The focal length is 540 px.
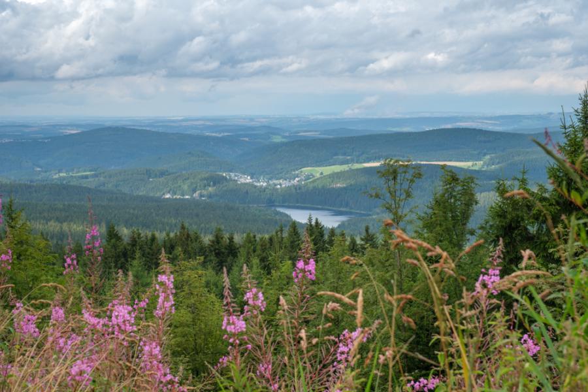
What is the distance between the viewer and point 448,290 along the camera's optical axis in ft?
53.1

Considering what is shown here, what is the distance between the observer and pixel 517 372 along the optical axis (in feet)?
7.02

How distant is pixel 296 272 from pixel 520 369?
4.09 metres

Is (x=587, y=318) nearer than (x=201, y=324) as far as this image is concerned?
Yes

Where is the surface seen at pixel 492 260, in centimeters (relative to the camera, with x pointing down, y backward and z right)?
(72, -601, 223)

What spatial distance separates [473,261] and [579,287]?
1653cm

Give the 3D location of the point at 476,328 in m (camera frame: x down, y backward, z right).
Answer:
(0.75, -3.06, 1.04)

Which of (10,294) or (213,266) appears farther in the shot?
(213,266)

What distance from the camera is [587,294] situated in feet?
7.07

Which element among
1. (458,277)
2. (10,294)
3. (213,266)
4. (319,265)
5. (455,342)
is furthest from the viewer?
(213,266)

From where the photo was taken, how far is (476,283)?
2.78 metres

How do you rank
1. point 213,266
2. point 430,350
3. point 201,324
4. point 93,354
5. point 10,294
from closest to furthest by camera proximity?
point 93,354
point 10,294
point 430,350
point 201,324
point 213,266

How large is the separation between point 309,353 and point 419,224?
66.1 feet

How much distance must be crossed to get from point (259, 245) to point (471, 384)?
67795 mm

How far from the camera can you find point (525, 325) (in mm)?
2066

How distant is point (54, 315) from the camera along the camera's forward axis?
5438 millimetres

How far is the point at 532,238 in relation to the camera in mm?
21531

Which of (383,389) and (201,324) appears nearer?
(383,389)

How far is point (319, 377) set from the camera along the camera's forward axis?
3643 millimetres

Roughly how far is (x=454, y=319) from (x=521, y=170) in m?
21.4

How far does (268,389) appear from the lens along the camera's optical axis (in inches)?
136

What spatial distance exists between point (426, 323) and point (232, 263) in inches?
2239

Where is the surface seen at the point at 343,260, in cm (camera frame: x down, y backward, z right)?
(25, -210, 20)
